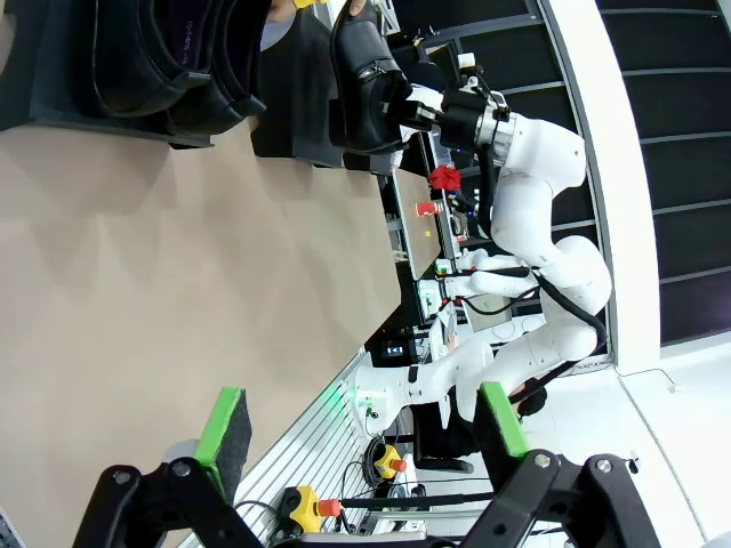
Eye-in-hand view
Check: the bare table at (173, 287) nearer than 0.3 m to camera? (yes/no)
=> no
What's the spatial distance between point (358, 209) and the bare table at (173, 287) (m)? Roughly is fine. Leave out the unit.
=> 0.7
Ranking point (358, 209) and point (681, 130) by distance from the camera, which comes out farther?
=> point (681, 130)
